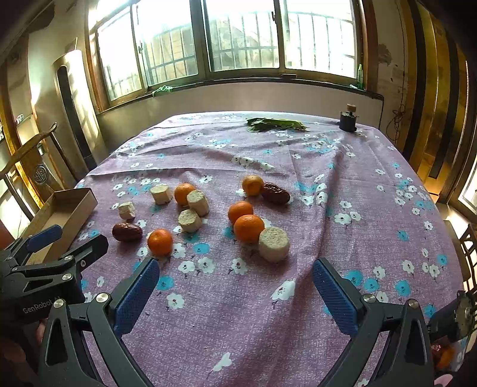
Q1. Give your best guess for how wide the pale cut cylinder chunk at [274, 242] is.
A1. 3.3 cm or so.

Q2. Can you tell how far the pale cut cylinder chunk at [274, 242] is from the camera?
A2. Roughly 18.7 cm from the viewpoint.

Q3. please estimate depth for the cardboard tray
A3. The camera is 24.7 cm from the cardboard tray.

